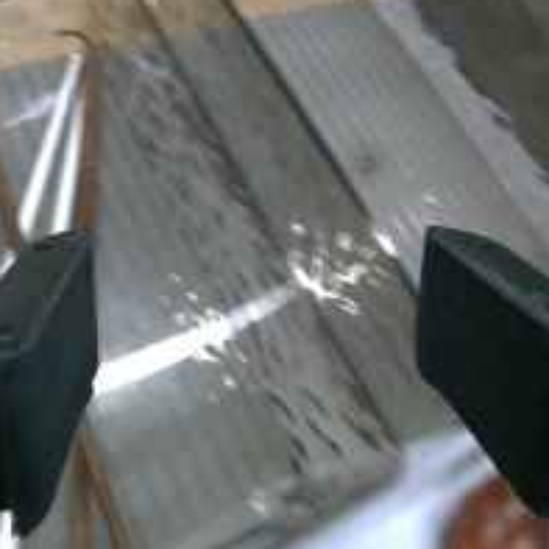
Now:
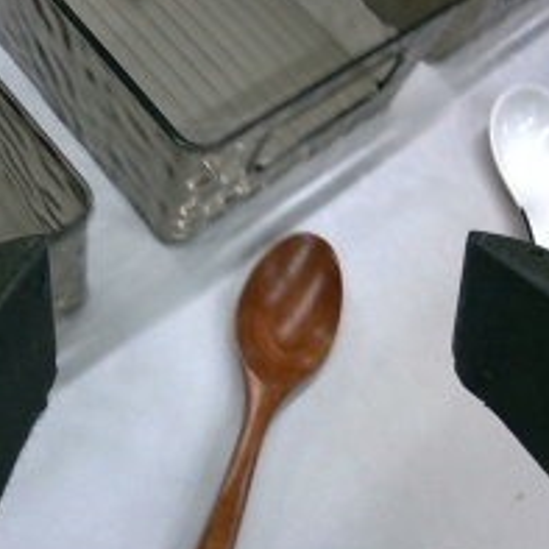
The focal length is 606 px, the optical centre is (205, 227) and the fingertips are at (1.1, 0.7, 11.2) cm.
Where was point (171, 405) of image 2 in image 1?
out of view
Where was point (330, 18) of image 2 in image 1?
[548, 228]
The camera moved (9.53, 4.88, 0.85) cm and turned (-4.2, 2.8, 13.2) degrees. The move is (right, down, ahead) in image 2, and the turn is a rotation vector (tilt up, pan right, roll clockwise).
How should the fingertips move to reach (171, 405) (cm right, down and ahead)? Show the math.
Match in image 1: out of view, so can't triangulate
Estimated depth ~ 22.9 cm
Right of the camera = (x - centre x) * depth / focal length = (171 - 205) * 22.9 / 606 = -1.3 cm
Down from the camera = (y - centre y) * depth / focal length = (405 - 227) * 22.9 / 606 = 6.7 cm
From the fingertips = (right, down, depth) - fingertips = (-1.3, 6.7, 22.9) - (1.1, 0.7, 11.2) = (-2.4, 6.0, 11.7) cm
Would the fingertips close on that exact spot? no
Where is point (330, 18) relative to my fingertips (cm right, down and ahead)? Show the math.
Match in image 1: (548, 228)
Lens distortion: small
Without the rotation = (548, 228) rotated by (4.2, -2.8, -13.2) degrees = (499, 111)
Parallax in x = 499 - 330 = 169 px
Pixels from centre = 499 - 205 = 294 px
Depth = (focal length * move right - pixels from centre * move ahead) / parallax = (606 * 9.53 - 294 * 0.85) / 169 = (5775.18 - 249.9) / 169 = 5525.28 / 169 = 32.7 cm
Right of the camera = (x - centre x) * depth / focal length = (330 - 205) * 32.7 / 606 = 6.7 cm
Down from the camera = (y - centre y) * depth / focal length = (18 - 227) * 32.7 / 606 = -11.3 cm
From the fingertips = (right, down, depth) - fingertips = (6.7, -11.3, 32.7) - (1.1, 0.7, 11.2) = (5.6, -12.0, 21.5) cm
Would the fingertips close on that exact spot? no
